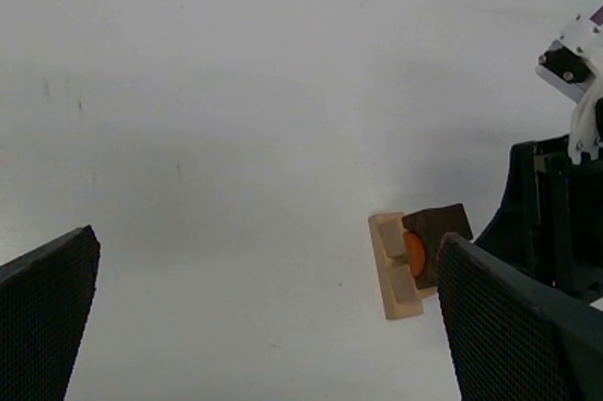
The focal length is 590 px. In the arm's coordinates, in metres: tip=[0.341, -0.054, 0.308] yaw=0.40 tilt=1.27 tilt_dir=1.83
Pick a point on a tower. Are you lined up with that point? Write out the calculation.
Tower: at (397, 269)
Where the gripper would land if lowered straight down: (100, 331)
Offset right in the image ≈ 0.229 m
Offset up in the image ≈ 0.059 m
Image right, in the arm's axes = (cos(yaw), sin(yaw)) = (cos(0.40), sin(0.40)) = (0.921, 0.389)
Image up, in the arm's axes = (-sin(yaw), cos(yaw)) = (-0.389, 0.921)
Move = offset right × image right + offset up × image up = 0.229 × (0.921, 0.389) + 0.059 × (-0.389, 0.921) = (0.188, 0.143) m
New position = tip + move = (0.341, -0.054) + (0.188, 0.143) = (0.529, 0.089) m
Length of the move = √(0.188² + 0.143²) = 0.236 m
Lined up (within 0.02 m)? 0.236 ≥ 0.02, so no
